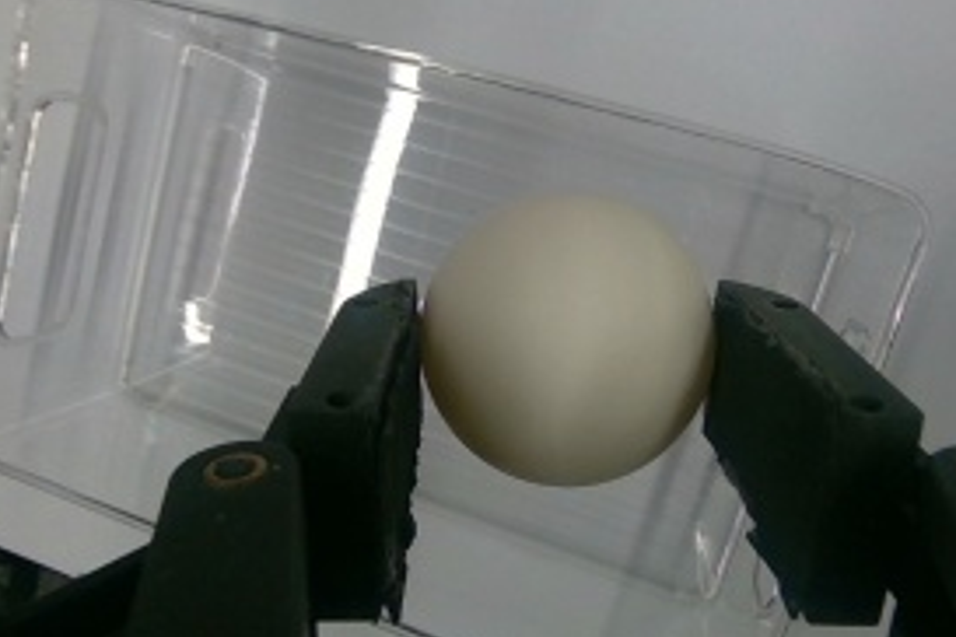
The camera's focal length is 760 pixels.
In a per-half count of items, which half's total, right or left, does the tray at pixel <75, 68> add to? left
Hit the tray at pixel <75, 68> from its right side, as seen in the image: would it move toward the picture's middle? no
